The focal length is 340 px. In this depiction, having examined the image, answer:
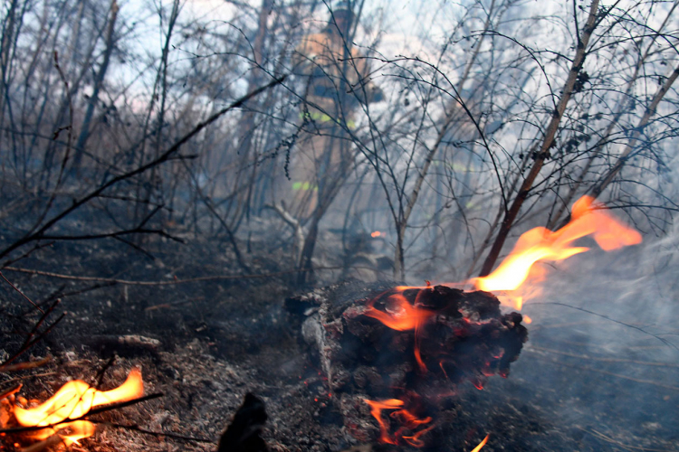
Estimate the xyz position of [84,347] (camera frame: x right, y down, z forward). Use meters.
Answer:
(-2.26, 1.08, 3.02)

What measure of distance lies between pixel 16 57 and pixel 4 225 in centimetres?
256

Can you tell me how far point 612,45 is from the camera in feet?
8.94

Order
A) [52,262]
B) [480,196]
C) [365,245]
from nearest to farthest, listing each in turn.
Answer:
[52,262] < [365,245] < [480,196]

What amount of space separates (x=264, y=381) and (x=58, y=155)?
5889 mm

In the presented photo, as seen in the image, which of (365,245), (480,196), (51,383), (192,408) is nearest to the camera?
(51,383)

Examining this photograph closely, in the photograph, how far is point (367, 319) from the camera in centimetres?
326

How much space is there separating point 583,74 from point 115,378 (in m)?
4.34

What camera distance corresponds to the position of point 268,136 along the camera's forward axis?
7734 mm

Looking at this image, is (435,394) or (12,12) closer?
(435,394)

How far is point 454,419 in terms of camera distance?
3131 mm

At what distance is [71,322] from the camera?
3426 millimetres

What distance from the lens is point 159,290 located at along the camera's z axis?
187 inches

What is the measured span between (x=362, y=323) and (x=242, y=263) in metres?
3.64

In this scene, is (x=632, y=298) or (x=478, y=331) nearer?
(x=478, y=331)

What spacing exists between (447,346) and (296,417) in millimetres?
1511

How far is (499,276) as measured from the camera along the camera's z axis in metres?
3.50

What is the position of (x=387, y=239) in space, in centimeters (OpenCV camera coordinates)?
(179, 49, 1260)

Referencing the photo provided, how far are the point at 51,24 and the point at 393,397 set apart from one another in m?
7.34

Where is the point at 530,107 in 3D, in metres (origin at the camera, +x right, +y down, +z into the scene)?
(1.72, -1.07, 3.08)

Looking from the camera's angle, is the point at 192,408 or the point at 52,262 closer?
the point at 192,408

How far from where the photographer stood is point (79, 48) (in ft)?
37.1

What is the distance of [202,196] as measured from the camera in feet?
18.1
